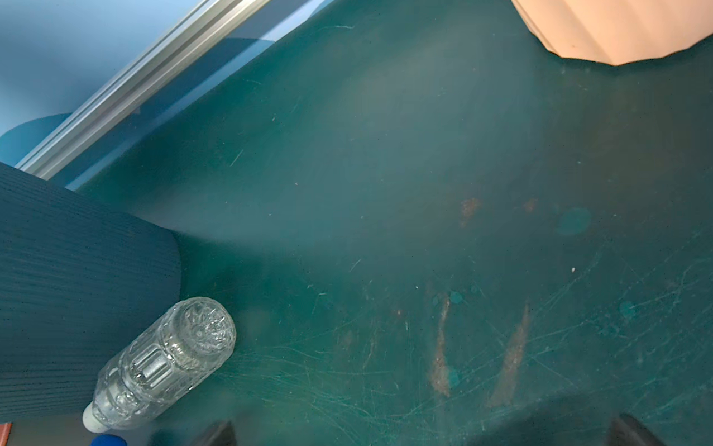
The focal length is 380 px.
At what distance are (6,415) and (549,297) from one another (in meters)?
0.45

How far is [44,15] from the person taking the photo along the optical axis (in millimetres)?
466

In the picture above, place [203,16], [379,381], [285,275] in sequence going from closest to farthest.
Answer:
[379,381] < [285,275] < [203,16]

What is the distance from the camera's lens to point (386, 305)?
0.890 ft

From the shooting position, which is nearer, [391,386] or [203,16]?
[391,386]

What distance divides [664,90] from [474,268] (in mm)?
149

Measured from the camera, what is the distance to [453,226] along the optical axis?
10.13 inches

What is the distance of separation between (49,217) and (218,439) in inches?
13.69

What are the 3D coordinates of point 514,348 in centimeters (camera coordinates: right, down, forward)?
(9.3, 6.8, 20.8)

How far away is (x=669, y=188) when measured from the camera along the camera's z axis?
0.599ft

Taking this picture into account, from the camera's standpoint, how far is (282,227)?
368mm

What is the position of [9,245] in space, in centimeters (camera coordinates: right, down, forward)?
(-26.0, 1.7, 32.6)

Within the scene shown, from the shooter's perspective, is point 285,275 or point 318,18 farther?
point 318,18

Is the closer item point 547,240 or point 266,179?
point 547,240

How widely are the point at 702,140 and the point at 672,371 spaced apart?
0.12 meters

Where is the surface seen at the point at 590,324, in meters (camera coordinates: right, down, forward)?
(0.127, 0.051, 0.188)

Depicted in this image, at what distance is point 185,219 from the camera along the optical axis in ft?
1.57

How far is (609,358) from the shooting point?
0.18m

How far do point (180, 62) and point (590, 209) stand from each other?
0.43 metres

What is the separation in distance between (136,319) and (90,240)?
8.0 cm

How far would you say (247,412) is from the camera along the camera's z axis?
0.32 metres

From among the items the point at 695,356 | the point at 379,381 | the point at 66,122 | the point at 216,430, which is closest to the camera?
the point at 216,430

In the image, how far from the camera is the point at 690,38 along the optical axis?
0.18 metres
